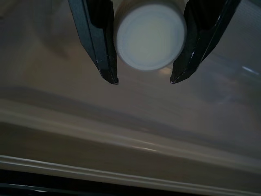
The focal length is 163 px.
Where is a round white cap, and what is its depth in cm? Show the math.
Pixel: (150, 39)
Edge pixels: (114, 35), (186, 35)
Size in pixels = 186 - 114 = 72 px
Real size ≈ 3.3 cm
Depth = focal length · real size / size in pixels = 163 · 3.3 / 72 = 7.5 cm
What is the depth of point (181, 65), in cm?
8.6
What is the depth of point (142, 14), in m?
0.069
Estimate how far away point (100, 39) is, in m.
0.069
